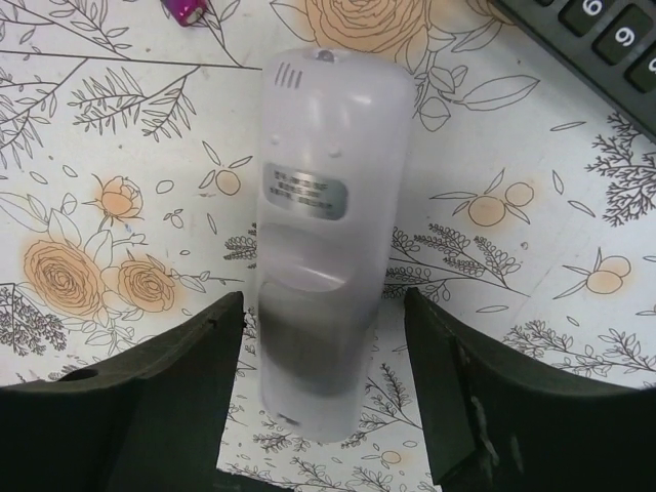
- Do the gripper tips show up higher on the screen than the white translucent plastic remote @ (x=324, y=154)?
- no
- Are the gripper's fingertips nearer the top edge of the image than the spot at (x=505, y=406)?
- yes
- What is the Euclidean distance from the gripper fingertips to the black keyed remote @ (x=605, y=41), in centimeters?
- 11.0 centimeters
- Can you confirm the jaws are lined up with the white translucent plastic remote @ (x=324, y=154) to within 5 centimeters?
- no
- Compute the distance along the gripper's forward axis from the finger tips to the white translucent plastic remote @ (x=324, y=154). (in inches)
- 0.2 inches
